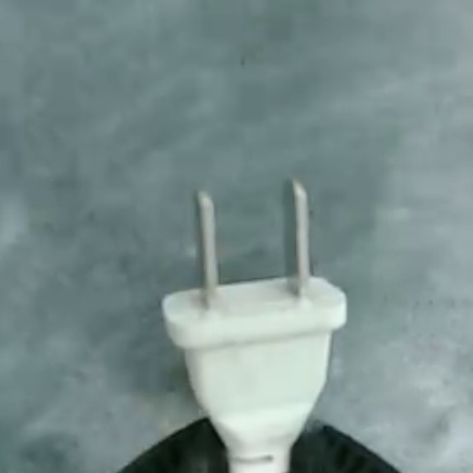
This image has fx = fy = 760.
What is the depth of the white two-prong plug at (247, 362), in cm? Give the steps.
Real span ≈ 2.2 cm
Opposite edges: (191, 380), (331, 337)
Span in the image = sqrt((331 - 191)^2 + (380 - 337)^2) = 146 px
Distance from the camera = focal length * real span / span in the image = 760 * 2.2 / 146 = 11.5 cm
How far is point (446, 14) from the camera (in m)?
0.146
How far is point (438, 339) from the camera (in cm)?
15.3
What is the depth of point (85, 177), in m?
0.148
